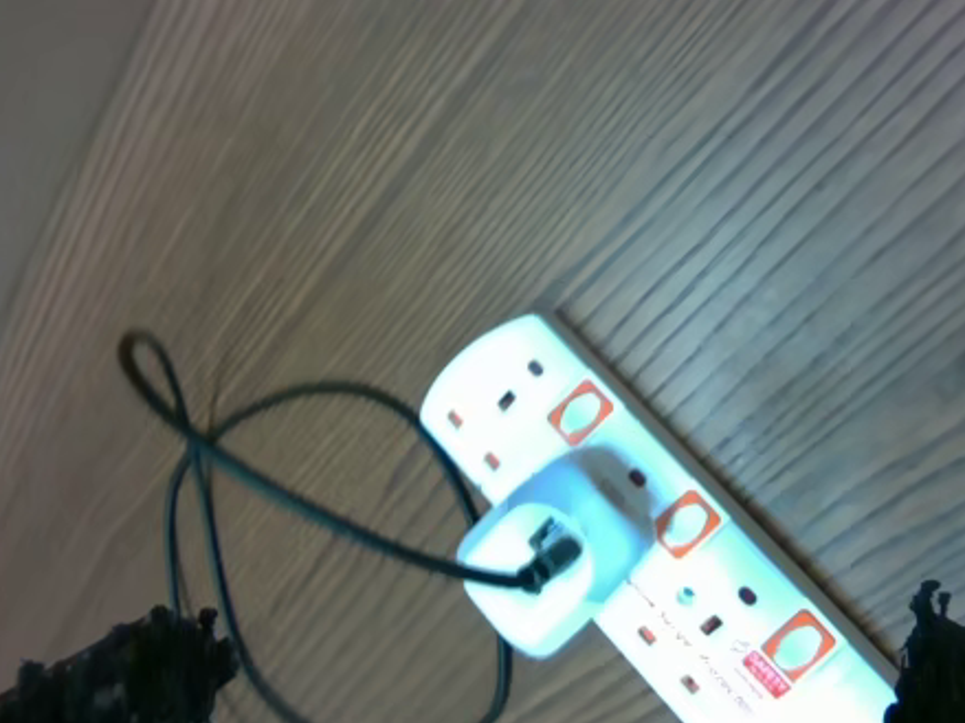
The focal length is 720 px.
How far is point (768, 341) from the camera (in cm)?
25.3
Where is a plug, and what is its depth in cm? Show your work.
Location: (561, 528)
Edge pixels: (511, 492), (606, 599)
Size in pixels = sqrt((606 - 511)^2 + (599 - 492)^2) = 143 px
Real size ≈ 4.6 cm
Distance = focal length * real size / size in pixels = 720 * 4.6 / 143 = 23.2 cm
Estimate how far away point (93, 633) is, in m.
0.44
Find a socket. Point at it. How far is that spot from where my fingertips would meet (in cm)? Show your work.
Where the fingertips would meet: pixel (561, 652), depth ≈ 9.5 cm
Socket: pixel (741, 644), depth ≈ 24.4 cm
Ahead = object depth - fingertip depth = 24.4 - 9.5 = 14.9 cm
Right of the fingertips ≈ 6.2 cm
Down from the fingertips ≈ 5.2 cm
Total distance = sqrt(ahead^2 + right^2 + down^2) = sqrt(14.9^2 + 6.2^2 + 5.2^2) = 17.0 cm
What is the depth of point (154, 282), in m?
0.38
